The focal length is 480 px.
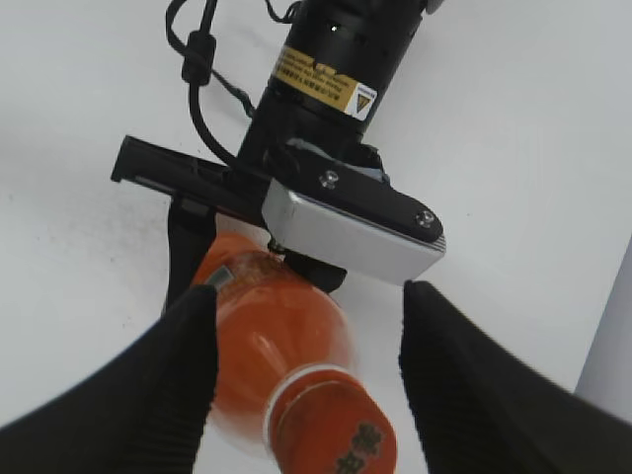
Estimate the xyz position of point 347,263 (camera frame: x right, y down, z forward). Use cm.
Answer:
(1.1, 1.6, 18.0)

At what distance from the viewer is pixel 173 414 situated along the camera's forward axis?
8.5 centimetres

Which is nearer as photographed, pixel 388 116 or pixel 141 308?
pixel 141 308

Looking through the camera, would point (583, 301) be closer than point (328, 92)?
No

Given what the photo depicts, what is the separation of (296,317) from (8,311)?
0.814 ft

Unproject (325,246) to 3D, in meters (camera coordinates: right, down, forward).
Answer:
(0.003, 0.010, 0.174)

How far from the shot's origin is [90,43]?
1.026ft

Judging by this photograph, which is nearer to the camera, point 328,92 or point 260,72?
point 328,92

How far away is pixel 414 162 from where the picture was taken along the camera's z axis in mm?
388

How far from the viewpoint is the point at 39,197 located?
0.309 meters

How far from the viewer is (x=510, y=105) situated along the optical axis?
41.2cm

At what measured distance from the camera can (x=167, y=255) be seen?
0.334m

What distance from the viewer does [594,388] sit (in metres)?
0.488

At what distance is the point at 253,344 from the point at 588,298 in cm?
40.9

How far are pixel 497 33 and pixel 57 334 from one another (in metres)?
0.401

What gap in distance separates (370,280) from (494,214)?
4.88 inches

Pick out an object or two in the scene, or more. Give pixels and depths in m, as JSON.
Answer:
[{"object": "orange cap", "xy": [336, 434], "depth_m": 0.111}]

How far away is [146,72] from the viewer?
324 millimetres
